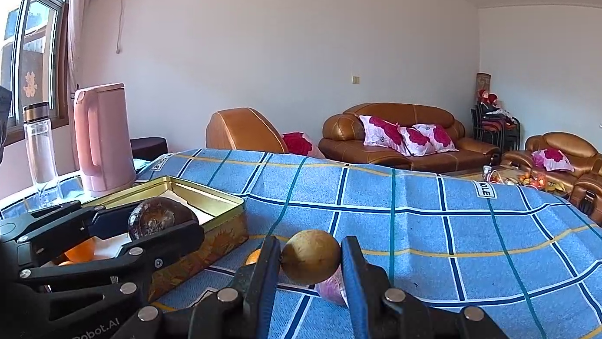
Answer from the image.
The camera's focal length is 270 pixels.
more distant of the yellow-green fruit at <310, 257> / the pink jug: The pink jug.
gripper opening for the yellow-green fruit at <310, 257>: 1.1 inches.
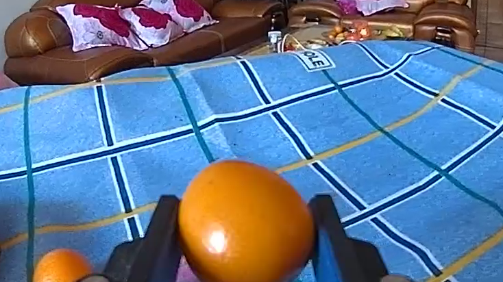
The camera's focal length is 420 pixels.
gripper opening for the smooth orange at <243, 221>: 1.4 inches.
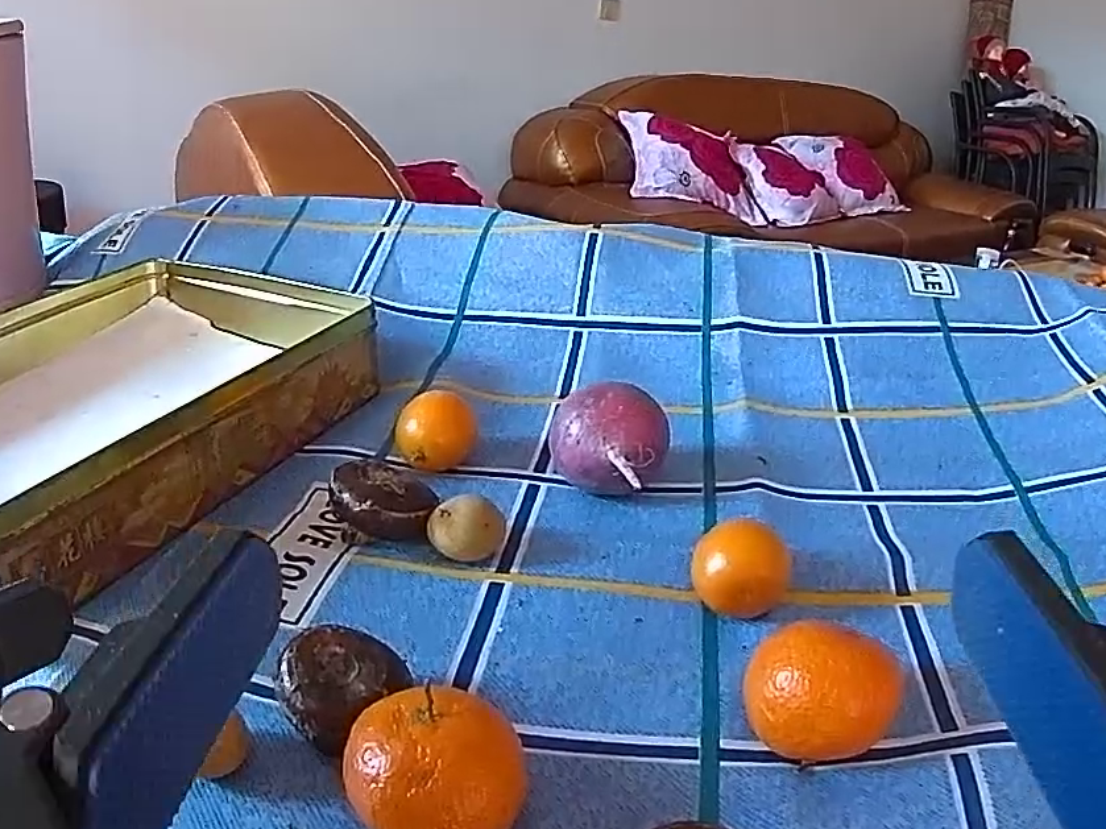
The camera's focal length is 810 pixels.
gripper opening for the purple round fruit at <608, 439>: 2.0 inches.
